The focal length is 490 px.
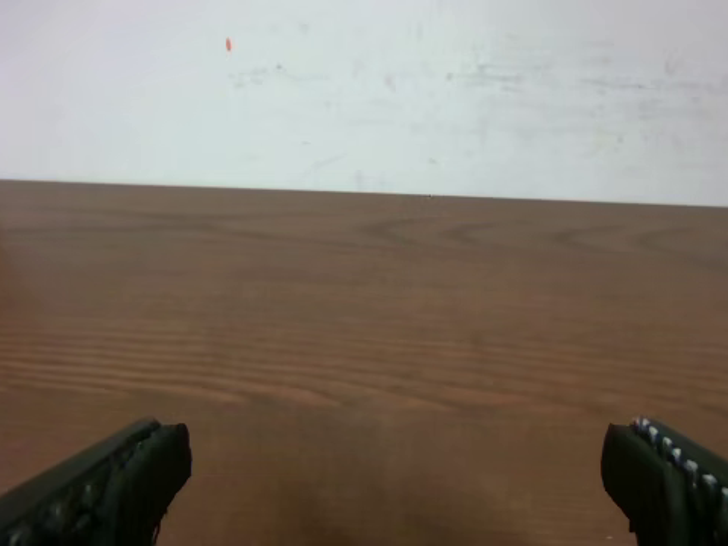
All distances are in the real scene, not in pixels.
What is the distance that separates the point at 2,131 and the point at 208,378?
1.602 feet

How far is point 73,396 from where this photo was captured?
0.33 meters

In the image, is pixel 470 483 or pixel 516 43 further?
pixel 516 43

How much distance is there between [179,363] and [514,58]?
1.466 feet

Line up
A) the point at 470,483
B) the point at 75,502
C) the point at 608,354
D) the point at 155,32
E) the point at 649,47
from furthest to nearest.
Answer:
the point at 155,32, the point at 649,47, the point at 608,354, the point at 470,483, the point at 75,502

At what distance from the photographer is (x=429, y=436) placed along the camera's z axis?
0.30m

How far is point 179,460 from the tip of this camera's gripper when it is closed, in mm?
46

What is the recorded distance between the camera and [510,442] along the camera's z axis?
29.3 centimetres

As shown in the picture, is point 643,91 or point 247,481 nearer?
point 247,481

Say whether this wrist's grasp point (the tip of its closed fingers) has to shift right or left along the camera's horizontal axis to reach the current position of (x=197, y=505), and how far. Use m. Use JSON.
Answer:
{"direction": "left", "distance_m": 0.093}

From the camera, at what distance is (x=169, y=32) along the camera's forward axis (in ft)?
1.78

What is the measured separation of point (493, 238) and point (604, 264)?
11.2cm

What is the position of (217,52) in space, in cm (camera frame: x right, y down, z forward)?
(-15.8, -24.1, 54.8)

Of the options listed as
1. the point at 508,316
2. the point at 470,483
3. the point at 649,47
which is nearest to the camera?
the point at 470,483

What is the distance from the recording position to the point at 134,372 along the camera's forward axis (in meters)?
0.35

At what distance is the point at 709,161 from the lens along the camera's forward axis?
551 mm

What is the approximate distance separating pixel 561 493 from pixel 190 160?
0.54 metres

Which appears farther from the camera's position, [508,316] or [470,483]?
[508,316]

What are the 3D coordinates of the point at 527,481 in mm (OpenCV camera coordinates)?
(92, 118, 271)

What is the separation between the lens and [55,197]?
0.60 m

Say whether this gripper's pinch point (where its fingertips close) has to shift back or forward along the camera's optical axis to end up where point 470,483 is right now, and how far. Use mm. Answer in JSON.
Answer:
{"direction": "forward", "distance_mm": 176}

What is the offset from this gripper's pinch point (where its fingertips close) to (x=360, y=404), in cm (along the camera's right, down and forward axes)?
(-0.8, 5.2, 22.7)

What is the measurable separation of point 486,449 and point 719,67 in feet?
1.64

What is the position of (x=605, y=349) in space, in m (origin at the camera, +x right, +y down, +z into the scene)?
(0.185, 0.059, 0.363)

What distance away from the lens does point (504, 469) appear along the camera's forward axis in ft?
0.91

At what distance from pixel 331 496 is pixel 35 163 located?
1.939 feet

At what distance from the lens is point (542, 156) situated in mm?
569
